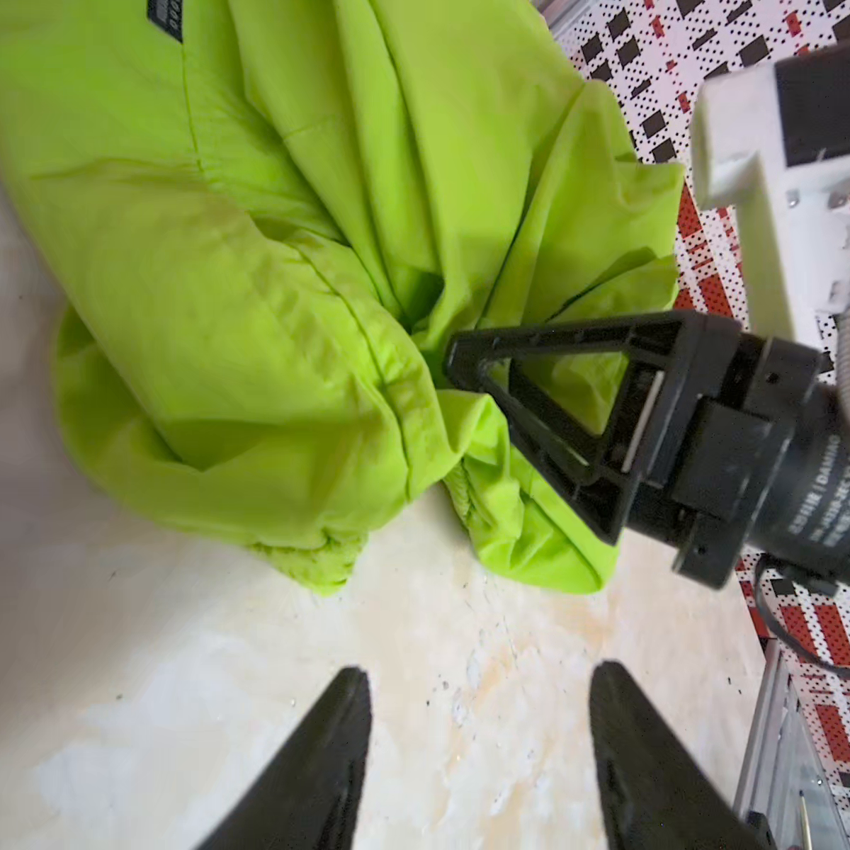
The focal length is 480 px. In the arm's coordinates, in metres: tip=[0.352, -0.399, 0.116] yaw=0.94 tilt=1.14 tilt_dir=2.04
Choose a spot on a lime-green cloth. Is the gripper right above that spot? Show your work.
Lime-green cloth: at (326, 184)
Where the gripper would land: (262, 696)
Gap right in the picture ~ -0.032 m (measured parallel to the ground, though from here the point appears right of the landing spot)
Gap up in the picture ~ 0.150 m
Picture right, in the arm's axes = (cos(yaw), sin(yaw)) = (cos(0.94), sin(0.94)) = (0.590, 0.808)
Picture up, in the arm's axes = (-sin(yaw), cos(yaw)) = (-0.808, 0.590)
Move = gap right * picture right + gap up * picture up = -0.032 * (0.590, 0.808) + 0.150 * (-0.808, 0.590) = (-0.140, 0.063) m
New position = tip + move = (0.352, -0.399) + (-0.140, 0.063) = (0.212, -0.336) m
Distance to move = sqrt((-0.140)**2 + 0.063**2) = 0.154 m
Lined up (within 0.02 m)? 0.154 >= 0.02, so no
